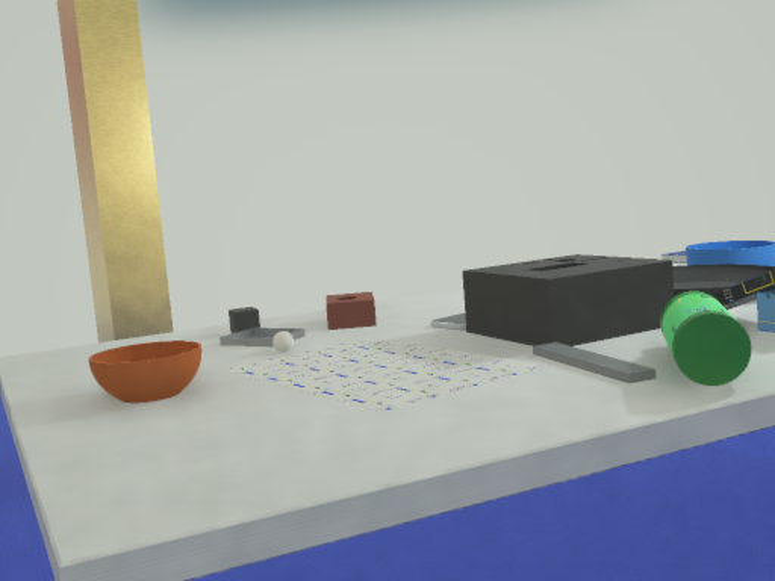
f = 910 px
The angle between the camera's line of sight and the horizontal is 7°.
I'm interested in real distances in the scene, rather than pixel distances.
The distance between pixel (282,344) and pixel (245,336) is 153 mm.
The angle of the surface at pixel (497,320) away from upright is 0°.
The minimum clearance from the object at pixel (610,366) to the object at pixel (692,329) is 19 mm.
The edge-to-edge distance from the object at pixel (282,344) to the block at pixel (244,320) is 130 mm.
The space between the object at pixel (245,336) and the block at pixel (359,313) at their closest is 45 mm.
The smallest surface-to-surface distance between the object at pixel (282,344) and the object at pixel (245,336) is 16 mm.
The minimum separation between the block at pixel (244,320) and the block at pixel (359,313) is 92 mm.
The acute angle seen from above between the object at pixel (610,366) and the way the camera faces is 20°.
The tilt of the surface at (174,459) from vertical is 90°.
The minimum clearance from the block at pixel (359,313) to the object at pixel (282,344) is 116 mm.
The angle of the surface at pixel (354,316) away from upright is 0°.
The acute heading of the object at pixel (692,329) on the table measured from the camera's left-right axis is 78°.
